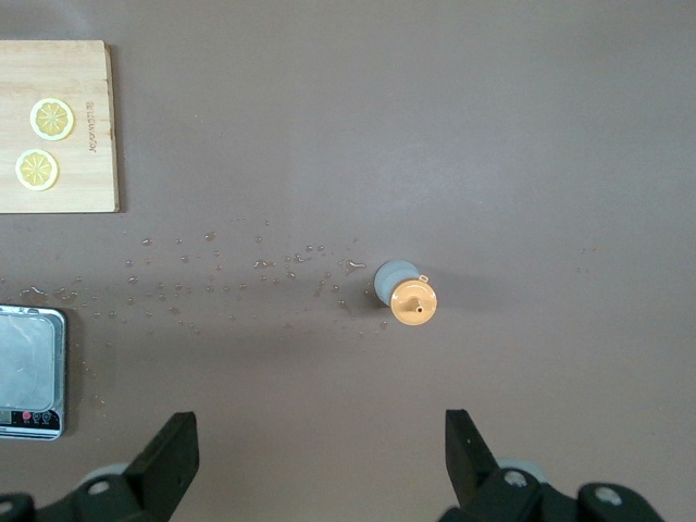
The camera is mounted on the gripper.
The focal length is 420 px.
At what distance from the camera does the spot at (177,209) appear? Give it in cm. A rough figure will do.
63

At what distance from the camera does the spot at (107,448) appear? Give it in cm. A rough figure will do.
66

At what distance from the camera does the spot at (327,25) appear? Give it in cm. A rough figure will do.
60

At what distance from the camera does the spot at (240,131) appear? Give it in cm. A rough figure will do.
62

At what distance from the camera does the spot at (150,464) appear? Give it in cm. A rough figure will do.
11

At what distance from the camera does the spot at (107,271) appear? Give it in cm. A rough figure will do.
63

